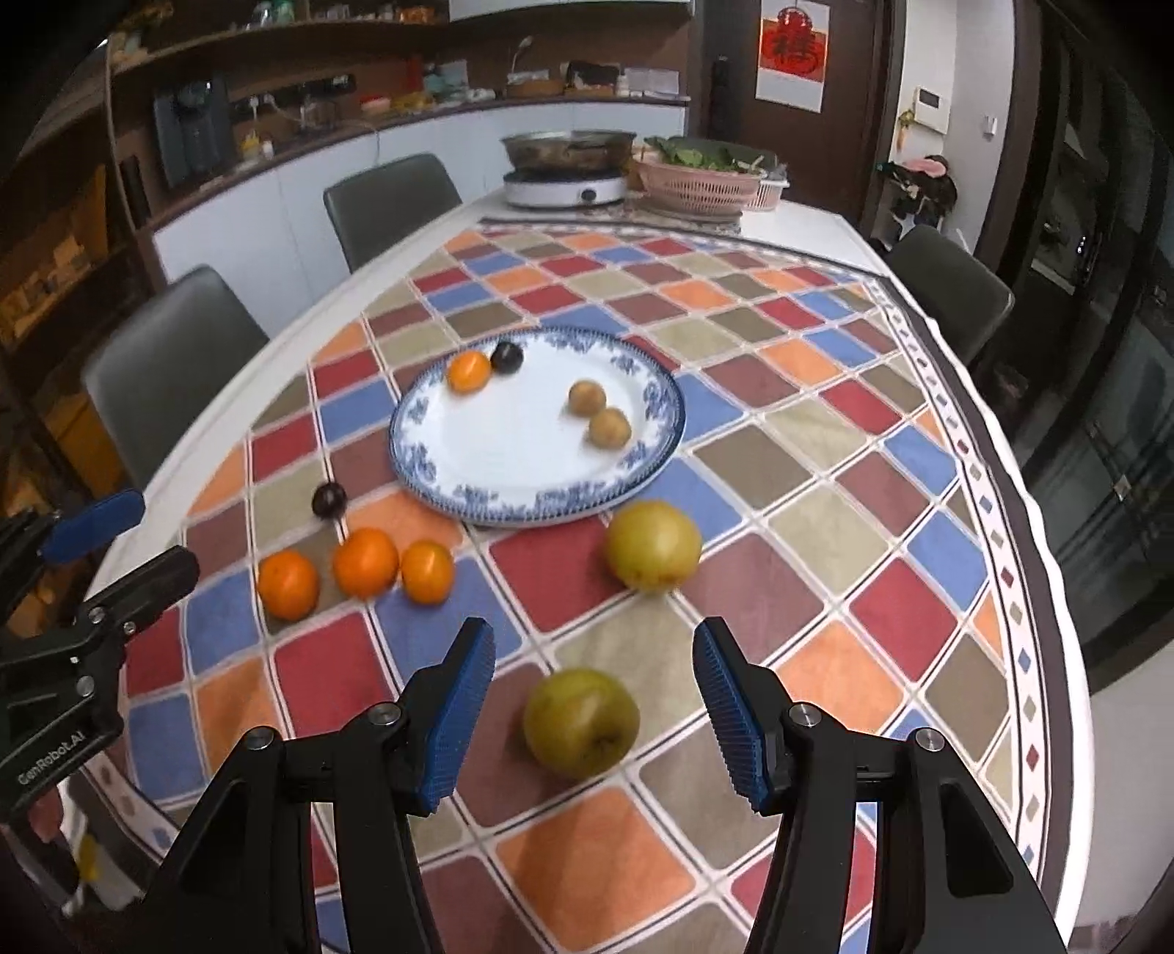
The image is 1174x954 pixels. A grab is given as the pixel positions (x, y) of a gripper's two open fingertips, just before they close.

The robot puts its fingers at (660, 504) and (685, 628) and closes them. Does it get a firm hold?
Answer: Yes

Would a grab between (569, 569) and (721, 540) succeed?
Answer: Yes

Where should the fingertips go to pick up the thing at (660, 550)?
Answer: [[586, 550], [714, 575]]

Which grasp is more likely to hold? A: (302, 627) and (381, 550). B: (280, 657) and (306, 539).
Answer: B

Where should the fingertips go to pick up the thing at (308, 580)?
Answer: [[266, 631], [327, 557]]

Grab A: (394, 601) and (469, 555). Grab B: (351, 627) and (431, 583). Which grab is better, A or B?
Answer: A

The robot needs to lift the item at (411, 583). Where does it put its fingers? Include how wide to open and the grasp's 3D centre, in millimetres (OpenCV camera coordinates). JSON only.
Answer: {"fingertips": [[393, 605], [473, 556]], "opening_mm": 54, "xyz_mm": [-90, 42, 240]}

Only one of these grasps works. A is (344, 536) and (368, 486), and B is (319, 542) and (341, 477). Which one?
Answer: B

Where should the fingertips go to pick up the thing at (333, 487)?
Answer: [[307, 529], [361, 488]]

